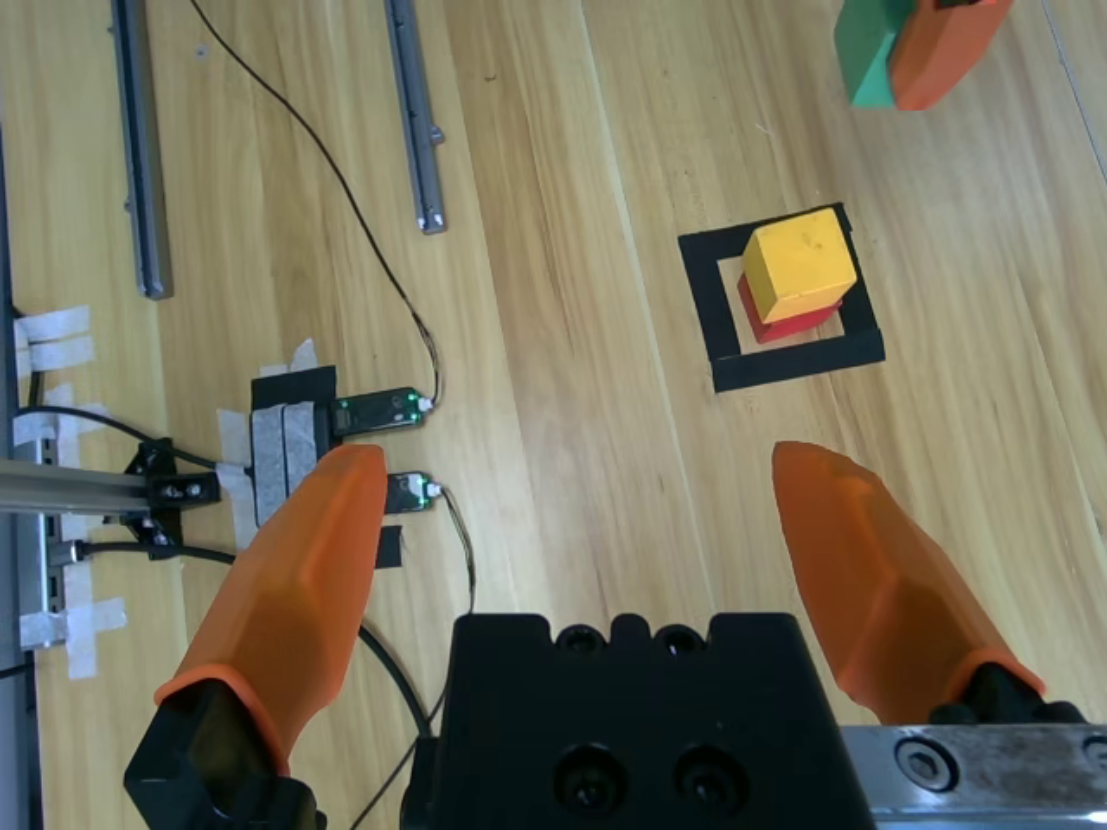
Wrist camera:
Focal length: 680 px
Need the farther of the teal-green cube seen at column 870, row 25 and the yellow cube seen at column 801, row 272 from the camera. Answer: yellow cube
